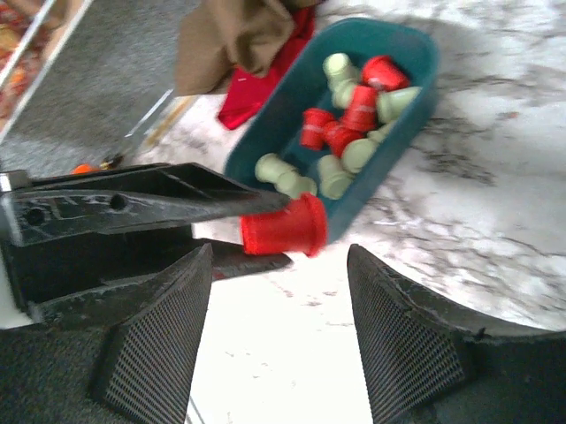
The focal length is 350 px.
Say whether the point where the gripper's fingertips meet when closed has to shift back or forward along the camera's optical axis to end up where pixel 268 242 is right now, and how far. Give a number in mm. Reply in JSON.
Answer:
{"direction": "forward", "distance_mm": 29}

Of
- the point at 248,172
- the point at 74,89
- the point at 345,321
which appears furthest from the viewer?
the point at 74,89

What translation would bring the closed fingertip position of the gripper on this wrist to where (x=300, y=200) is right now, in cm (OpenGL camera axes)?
(1.4, 2.6, -4.6)

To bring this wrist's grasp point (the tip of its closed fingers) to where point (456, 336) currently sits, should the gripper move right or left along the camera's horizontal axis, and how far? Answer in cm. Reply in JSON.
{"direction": "right", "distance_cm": 3.4}

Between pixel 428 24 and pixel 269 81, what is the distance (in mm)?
207

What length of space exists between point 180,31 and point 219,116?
0.15m

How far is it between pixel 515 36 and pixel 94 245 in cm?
40.6

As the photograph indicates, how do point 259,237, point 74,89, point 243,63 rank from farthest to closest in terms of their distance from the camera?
point 74,89 > point 243,63 > point 259,237

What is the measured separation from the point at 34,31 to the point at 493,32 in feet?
1.80

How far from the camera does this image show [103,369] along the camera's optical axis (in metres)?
0.06

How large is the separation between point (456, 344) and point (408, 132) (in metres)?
0.30

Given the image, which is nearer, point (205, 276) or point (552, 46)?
point (205, 276)

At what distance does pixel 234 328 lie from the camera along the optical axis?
1.340 ft

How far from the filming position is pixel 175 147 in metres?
0.59

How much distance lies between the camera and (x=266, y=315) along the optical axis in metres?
0.39

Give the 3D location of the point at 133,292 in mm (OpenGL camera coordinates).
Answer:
(-41, -21, -93)

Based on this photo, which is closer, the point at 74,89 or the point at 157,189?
the point at 157,189

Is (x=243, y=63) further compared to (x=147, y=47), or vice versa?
(x=147, y=47)

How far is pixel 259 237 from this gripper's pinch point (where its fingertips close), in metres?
0.03

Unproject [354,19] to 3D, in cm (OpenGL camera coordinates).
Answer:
(7.4, 20.8, -36.8)

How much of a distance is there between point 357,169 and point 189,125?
35.9cm

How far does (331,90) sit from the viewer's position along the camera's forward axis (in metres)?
0.43

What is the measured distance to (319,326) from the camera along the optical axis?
1.153 ft

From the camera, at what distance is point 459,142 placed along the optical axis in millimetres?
332

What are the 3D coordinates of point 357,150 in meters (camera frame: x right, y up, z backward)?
(0.071, 0.062, -0.339)

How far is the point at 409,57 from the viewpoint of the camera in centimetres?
35.6

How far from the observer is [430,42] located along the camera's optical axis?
0.31m
